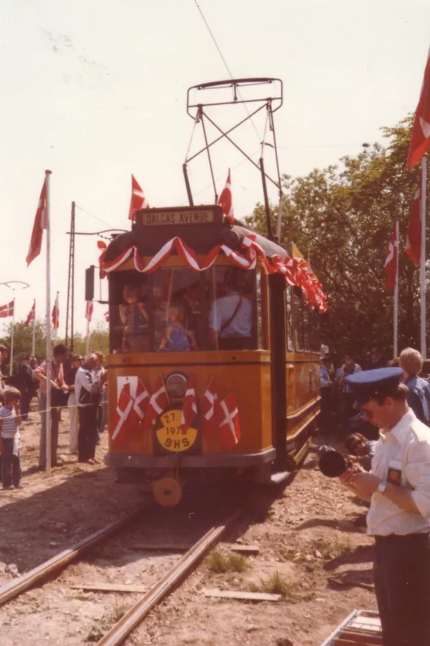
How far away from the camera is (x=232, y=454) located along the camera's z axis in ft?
30.0

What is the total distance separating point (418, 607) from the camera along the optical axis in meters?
3.65

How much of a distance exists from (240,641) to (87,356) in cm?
1023

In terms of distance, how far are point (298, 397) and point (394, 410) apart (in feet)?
26.6

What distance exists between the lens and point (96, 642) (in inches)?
209

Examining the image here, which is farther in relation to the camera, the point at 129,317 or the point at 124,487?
the point at 124,487

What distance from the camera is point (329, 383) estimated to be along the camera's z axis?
65.8 feet

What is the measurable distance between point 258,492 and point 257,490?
86 millimetres

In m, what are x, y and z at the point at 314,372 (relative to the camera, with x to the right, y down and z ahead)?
(1.75, 0.87, 14.94)

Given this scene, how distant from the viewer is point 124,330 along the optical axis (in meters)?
9.84

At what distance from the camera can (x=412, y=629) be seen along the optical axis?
3.66 meters

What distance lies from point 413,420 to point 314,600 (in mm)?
3185

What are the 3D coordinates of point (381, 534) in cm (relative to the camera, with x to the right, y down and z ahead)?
(74, 93, 373)

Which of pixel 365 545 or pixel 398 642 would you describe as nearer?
pixel 398 642

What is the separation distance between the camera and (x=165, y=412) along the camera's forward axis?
927 cm

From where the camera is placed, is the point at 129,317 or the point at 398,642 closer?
the point at 398,642

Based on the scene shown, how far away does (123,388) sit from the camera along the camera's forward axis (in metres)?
9.48

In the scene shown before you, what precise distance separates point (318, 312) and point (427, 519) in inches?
482

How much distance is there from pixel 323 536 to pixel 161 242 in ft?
12.1

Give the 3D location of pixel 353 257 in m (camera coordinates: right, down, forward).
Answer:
(5.29, -2.51, 32.28)

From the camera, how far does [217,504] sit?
35.2 feet

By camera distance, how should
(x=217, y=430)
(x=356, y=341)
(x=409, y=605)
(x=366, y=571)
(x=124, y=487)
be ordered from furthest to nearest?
(x=356, y=341), (x=124, y=487), (x=217, y=430), (x=366, y=571), (x=409, y=605)

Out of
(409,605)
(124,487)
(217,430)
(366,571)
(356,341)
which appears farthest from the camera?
(356,341)
